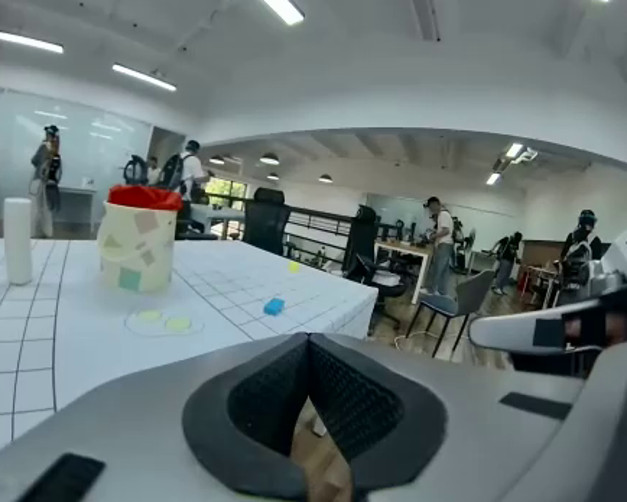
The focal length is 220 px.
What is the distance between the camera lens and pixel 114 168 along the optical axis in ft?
11.011

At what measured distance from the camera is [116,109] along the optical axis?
2930 mm

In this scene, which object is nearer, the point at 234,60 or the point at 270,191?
the point at 270,191

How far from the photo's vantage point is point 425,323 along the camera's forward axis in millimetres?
2359

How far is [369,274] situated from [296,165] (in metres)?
4.726

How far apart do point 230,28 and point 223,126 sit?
2.019 m

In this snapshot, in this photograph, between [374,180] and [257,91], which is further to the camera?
[374,180]

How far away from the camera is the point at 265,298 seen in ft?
1.814

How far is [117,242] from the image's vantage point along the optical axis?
365mm

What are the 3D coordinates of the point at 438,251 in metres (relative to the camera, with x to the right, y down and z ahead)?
(2.089, 0.033, 3.401)

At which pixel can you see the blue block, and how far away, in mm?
(273, 307), 488 mm

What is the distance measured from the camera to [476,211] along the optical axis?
189.89 inches

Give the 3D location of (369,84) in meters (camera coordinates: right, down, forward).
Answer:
(0.755, -2.169, 2.354)

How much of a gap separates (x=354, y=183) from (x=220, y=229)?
3500 millimetres

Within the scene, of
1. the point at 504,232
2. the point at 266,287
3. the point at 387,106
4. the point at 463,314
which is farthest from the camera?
the point at 504,232

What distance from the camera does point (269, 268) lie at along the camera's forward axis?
815 mm

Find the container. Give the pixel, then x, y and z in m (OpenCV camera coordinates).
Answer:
[136,239], at (-0.371, -0.016, 0.382)

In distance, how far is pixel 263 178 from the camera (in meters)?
5.794

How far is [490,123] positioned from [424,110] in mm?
757
